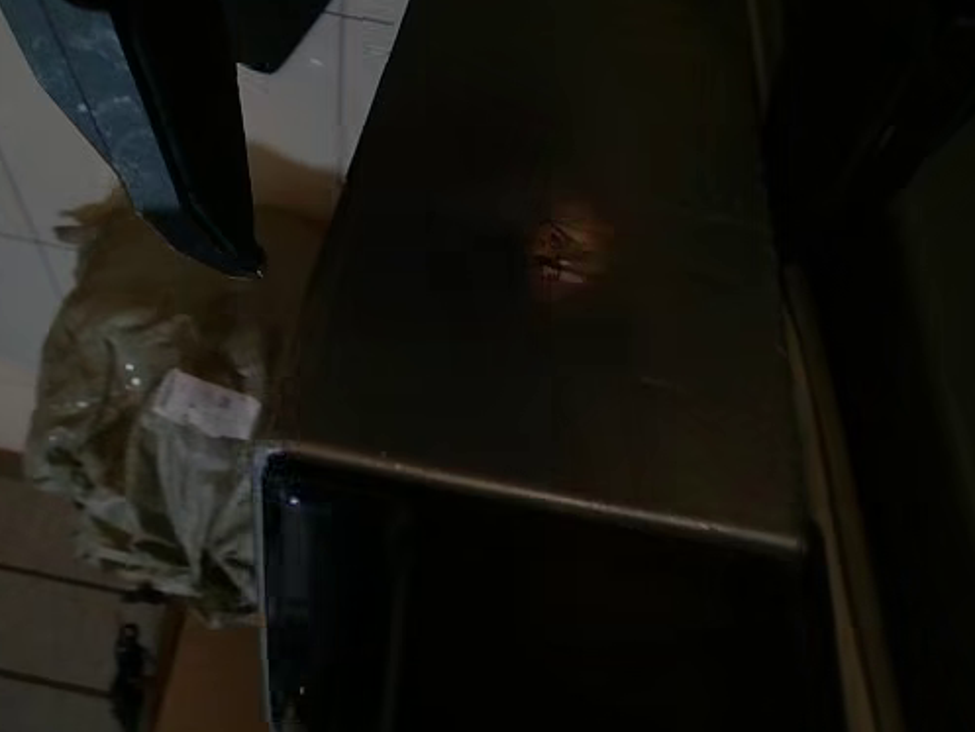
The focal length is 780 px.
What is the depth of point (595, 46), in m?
0.093
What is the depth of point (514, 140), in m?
0.083
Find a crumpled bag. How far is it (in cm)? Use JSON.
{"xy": [152, 442], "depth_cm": 91.7}
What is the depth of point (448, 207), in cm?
7.6
